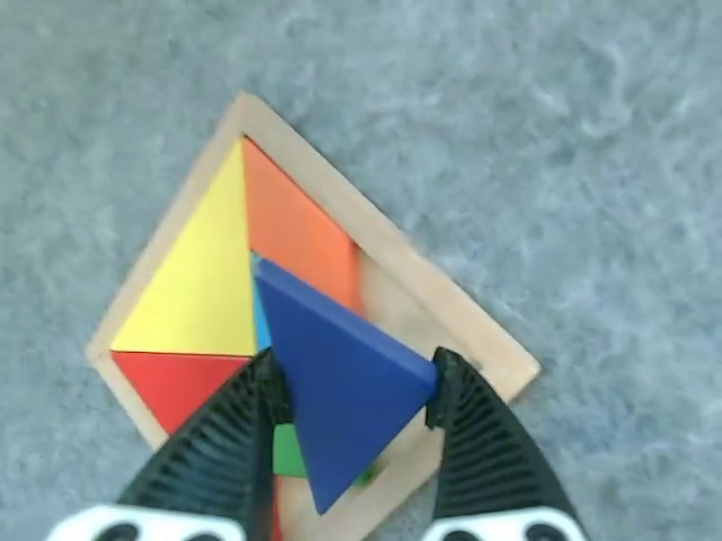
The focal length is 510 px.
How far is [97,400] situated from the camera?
21.3cm

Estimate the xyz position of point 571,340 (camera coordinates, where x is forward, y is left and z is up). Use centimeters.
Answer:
(12.7, -4.9, -1.7)

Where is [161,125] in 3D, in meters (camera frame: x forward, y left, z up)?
(0.190, 0.079, 0.054)

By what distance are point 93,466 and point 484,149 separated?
203mm

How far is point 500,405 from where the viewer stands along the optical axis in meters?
0.10

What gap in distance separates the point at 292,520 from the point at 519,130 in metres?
0.14

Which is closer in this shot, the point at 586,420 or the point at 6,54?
the point at 586,420

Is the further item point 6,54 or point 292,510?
point 6,54

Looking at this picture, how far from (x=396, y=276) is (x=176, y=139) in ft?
0.34

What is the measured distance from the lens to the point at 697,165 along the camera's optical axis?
11.4 centimetres

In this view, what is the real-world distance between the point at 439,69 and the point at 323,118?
1.53 inches

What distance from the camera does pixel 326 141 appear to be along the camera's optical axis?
157 mm

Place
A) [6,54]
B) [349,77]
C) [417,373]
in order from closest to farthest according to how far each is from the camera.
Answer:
[417,373]
[349,77]
[6,54]

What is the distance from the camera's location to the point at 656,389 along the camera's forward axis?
0.12m

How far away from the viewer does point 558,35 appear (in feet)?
0.41

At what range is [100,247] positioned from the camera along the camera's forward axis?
20.9cm

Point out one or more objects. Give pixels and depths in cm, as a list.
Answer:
- blue triangle (340,383): 11.4 cm

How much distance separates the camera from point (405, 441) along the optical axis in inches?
5.77
